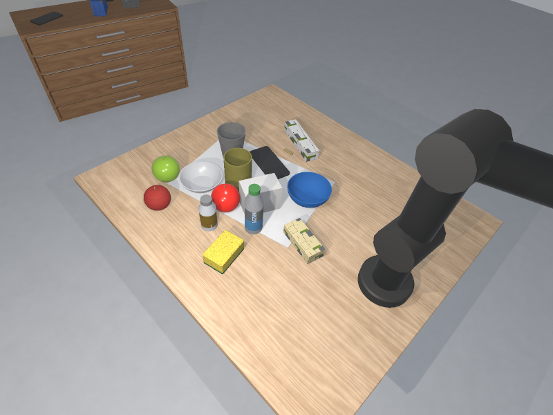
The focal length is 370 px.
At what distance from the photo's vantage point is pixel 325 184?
110.4 centimetres

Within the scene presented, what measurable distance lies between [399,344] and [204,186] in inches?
26.87

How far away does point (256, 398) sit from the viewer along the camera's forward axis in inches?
51.25

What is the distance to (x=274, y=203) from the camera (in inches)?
41.16

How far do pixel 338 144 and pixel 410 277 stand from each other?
555 mm

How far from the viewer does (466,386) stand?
1369mm

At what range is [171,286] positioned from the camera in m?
0.894

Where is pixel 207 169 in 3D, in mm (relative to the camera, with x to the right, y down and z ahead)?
(-213, -117, 1138)

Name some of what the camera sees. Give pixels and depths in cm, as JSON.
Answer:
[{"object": "box", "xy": [267, 191], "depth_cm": 99.6}, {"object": "phone", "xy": [269, 162], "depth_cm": 119.2}, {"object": "bowl", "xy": [309, 189], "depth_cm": 112.5}, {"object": "sponge", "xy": [223, 252], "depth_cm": 91.9}]

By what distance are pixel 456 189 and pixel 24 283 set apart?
5.513 feet

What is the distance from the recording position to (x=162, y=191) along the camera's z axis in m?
1.008

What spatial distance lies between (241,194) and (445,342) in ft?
3.505

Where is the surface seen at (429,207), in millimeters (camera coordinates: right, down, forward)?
(273, -1, 655)

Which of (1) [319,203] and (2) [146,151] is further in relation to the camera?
(2) [146,151]

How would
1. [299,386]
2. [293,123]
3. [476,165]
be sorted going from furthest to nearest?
[293,123] → [299,386] → [476,165]

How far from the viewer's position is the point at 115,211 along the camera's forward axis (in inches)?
40.67

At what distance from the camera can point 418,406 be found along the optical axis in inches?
51.79

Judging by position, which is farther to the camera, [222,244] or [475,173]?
[222,244]
